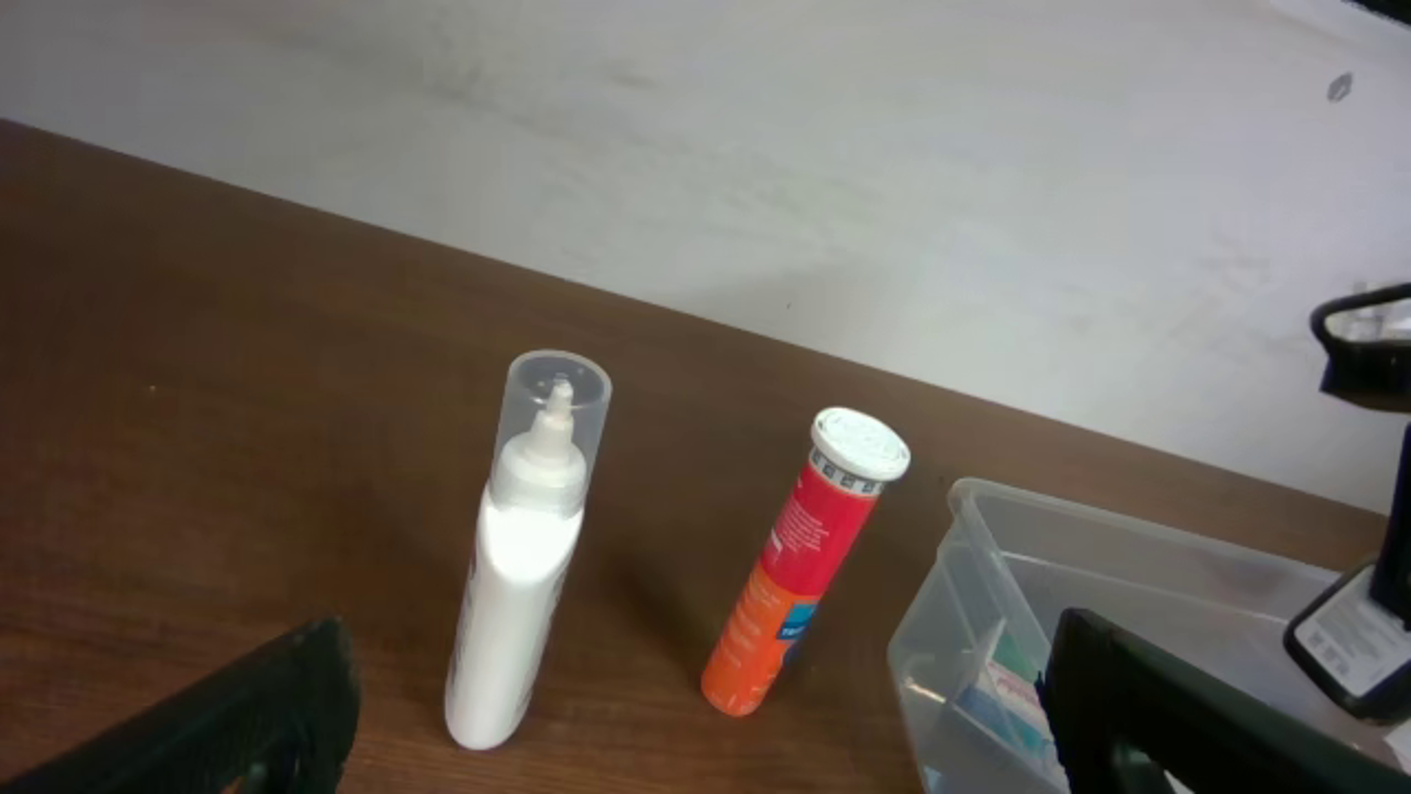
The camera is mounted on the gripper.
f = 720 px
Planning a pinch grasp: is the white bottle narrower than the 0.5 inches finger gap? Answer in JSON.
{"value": false}
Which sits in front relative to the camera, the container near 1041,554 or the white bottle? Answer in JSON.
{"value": "white bottle"}
